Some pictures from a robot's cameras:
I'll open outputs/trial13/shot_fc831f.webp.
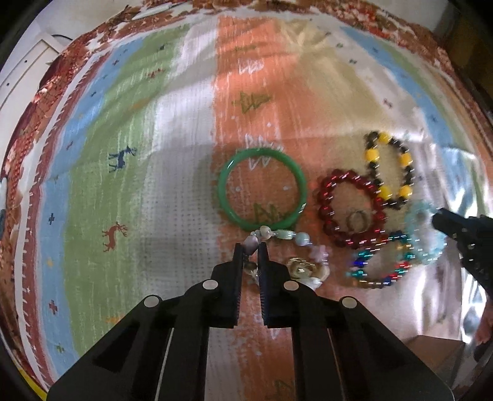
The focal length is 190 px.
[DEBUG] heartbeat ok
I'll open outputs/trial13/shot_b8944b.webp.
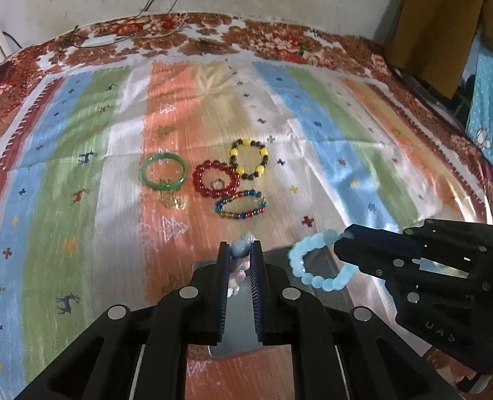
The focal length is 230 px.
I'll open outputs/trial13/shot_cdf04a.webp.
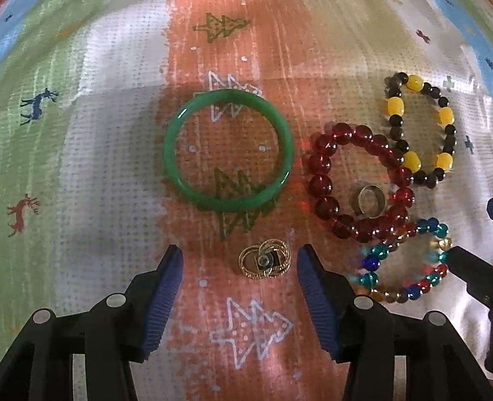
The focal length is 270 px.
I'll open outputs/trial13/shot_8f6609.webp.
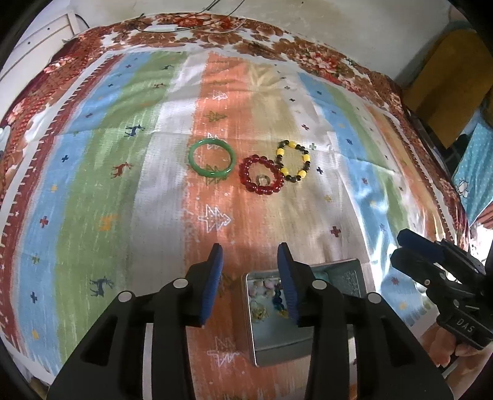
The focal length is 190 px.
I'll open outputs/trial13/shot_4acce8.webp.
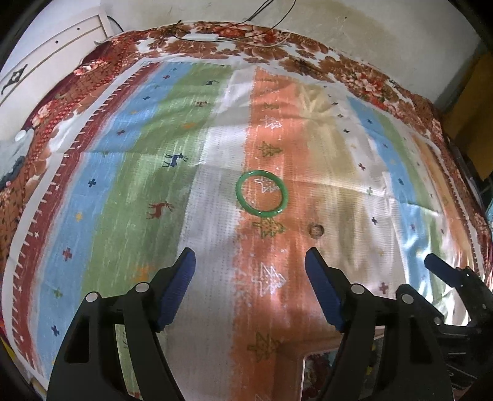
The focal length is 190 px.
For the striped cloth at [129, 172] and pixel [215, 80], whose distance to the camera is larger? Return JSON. {"answer": "pixel [215, 80]"}
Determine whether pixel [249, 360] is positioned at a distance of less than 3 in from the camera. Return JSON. {"answer": false}
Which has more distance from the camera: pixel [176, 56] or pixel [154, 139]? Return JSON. {"answer": "pixel [176, 56]"}
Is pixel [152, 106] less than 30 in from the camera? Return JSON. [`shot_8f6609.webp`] {"answer": true}
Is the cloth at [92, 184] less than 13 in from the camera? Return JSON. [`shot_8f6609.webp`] {"answer": true}
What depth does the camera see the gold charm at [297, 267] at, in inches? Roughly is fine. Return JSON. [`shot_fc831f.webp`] {"answer_in": 5}
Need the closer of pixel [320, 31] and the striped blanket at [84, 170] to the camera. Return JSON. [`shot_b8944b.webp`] {"answer": "striped blanket at [84, 170]"}
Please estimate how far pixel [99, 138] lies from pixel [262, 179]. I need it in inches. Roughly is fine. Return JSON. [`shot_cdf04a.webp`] {"answer_in": 4}
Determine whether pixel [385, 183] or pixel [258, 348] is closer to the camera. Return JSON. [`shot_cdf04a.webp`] {"answer": "pixel [258, 348]"}
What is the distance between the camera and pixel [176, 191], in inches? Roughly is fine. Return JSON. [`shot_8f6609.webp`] {"answer_in": 9}
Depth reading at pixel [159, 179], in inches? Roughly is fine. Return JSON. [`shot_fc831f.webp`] {"answer_in": 6}
